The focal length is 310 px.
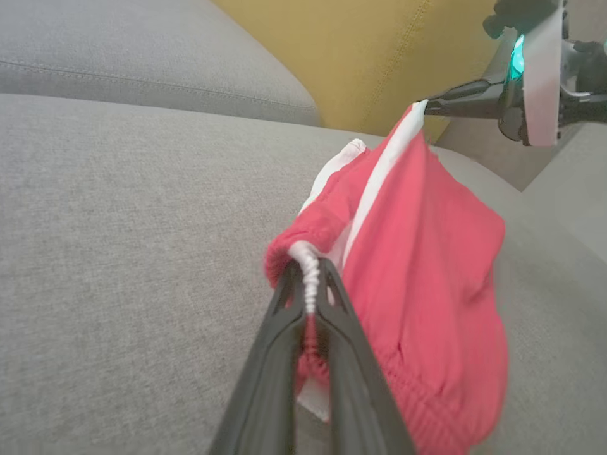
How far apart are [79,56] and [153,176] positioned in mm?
311

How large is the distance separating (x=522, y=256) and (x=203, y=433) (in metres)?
0.378

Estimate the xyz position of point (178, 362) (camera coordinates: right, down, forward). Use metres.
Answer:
(-0.054, 0.058, 0.130)

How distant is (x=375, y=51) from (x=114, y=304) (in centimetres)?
60.8

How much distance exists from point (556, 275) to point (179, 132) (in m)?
0.440

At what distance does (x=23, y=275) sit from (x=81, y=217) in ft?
0.140

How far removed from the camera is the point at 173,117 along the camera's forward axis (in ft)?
0.967

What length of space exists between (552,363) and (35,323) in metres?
0.338

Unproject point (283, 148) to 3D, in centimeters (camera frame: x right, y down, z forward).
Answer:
(-2.0, -8.0, 31.9)

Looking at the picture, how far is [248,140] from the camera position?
30.7 cm

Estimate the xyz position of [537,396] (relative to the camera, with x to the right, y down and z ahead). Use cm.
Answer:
(16.4, 11.9, 20.2)

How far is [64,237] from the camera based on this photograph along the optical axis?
0.153 metres

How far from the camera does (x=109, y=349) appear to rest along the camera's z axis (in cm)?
12.3

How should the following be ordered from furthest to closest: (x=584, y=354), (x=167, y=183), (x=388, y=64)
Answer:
(x=388, y=64), (x=584, y=354), (x=167, y=183)

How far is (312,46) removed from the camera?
0.698 m

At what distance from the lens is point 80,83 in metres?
0.385

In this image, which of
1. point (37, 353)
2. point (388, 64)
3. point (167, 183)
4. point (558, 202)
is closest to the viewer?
point (37, 353)

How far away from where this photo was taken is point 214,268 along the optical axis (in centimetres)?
17.1

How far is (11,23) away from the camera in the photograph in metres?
0.376

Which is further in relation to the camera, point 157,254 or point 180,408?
point 157,254

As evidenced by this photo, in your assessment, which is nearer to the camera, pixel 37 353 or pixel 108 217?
pixel 37 353

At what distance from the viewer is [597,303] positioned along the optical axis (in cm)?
35.2
